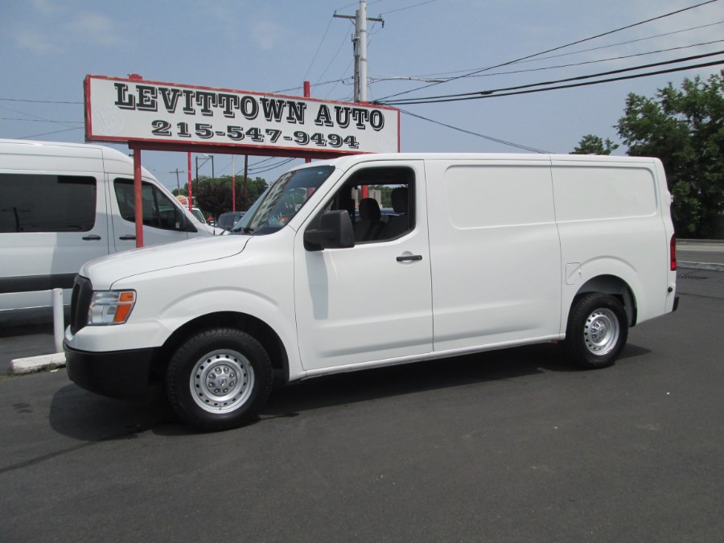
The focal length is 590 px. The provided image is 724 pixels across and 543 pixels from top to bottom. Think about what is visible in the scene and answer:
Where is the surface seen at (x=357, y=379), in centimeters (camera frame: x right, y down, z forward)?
(-4, 105, 577)

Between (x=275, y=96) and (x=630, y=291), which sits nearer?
(x=630, y=291)

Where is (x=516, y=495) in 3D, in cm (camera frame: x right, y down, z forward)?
(88, 127, 339)

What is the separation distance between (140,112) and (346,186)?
15.2ft

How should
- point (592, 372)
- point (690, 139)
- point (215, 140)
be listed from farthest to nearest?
1. point (690, 139)
2. point (215, 140)
3. point (592, 372)

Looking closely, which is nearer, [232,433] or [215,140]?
[232,433]

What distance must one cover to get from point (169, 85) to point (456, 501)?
24.1 feet

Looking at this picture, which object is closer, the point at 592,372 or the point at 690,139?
the point at 592,372

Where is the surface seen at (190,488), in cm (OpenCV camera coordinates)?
(-103, 130, 356)

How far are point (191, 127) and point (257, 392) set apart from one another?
547 cm

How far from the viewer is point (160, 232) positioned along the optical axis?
9.09 metres

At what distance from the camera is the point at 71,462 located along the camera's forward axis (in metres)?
3.97

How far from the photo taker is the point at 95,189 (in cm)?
871

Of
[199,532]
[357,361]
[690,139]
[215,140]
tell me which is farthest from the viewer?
[690,139]

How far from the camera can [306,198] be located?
15.9ft

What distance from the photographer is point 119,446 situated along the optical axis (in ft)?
13.9

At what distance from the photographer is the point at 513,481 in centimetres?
356

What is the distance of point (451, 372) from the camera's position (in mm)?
5980

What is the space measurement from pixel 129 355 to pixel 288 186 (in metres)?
2.05

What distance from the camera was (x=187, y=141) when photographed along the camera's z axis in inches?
343

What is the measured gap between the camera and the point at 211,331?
4.36 meters

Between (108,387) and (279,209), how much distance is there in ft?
6.33

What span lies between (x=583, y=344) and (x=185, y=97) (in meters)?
6.39
